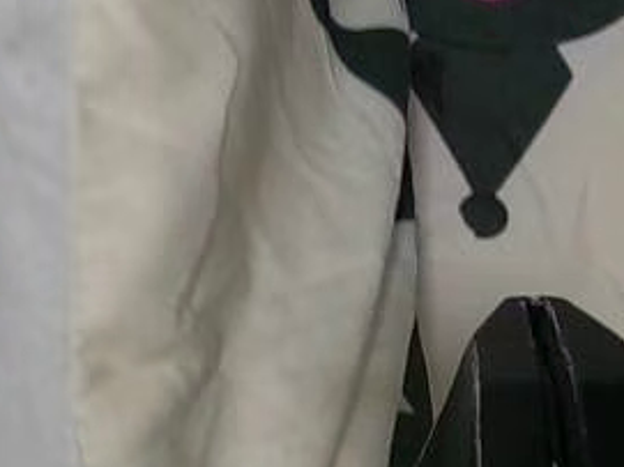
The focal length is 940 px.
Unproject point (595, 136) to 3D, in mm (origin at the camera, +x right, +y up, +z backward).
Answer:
(103, 35, -329)

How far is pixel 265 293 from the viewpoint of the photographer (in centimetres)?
19.3

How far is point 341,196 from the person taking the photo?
218 millimetres

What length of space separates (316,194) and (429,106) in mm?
131

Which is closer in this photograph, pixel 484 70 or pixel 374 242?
pixel 374 242

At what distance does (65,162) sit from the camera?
0.164m

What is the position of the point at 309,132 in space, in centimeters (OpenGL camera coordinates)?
(0.0, 2.4, -21.9)

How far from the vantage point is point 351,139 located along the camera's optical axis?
229 millimetres

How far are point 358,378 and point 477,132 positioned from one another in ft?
0.493

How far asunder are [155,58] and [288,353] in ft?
0.204

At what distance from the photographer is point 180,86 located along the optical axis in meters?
0.177

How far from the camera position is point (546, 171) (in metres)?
0.324

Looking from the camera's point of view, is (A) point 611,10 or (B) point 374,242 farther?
(A) point 611,10

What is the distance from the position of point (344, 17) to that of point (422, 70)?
96mm

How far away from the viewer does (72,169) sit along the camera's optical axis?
6.40 inches

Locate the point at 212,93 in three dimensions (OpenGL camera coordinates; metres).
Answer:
(-0.018, 0.027, -0.180)

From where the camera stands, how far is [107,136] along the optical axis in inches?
6.57

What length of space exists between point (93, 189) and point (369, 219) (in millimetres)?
76

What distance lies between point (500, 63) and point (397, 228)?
0.131 metres

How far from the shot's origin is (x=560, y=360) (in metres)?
0.085
